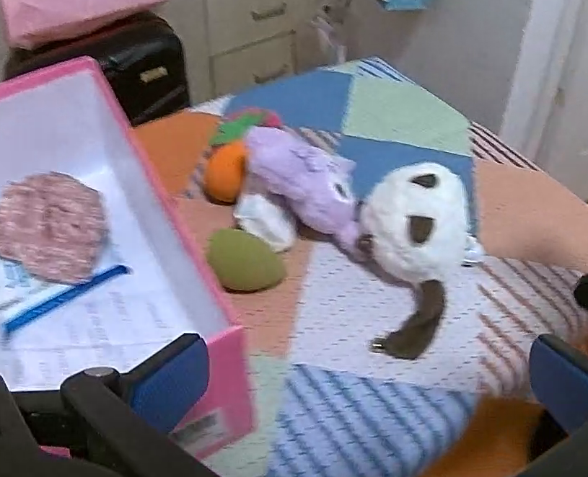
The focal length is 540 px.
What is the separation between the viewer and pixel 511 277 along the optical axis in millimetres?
376

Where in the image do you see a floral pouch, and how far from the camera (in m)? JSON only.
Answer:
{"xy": [43, 228], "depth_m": 0.333}

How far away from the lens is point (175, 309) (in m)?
0.357

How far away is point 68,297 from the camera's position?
35.5cm

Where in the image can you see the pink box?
[219, 397]

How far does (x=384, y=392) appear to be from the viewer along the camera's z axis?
31.7 cm

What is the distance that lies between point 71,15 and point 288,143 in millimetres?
722

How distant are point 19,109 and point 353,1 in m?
1.085

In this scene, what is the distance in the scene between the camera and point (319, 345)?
0.342 m

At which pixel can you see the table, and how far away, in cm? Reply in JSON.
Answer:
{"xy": [379, 418], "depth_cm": 30.5}

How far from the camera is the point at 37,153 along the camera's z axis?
41.4cm

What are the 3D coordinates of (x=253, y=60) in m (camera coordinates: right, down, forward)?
(-0.114, -0.467, 1.373)

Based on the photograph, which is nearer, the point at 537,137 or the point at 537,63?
the point at 537,63

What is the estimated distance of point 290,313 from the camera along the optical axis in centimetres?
36.1

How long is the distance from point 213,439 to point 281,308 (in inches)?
4.48

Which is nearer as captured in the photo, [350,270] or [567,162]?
[350,270]

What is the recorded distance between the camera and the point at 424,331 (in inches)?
13.60

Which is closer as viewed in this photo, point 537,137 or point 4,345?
point 4,345

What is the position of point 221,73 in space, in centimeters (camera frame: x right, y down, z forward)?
(-19.3, -42.1, 134.1)

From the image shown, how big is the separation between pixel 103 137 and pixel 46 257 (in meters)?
0.137
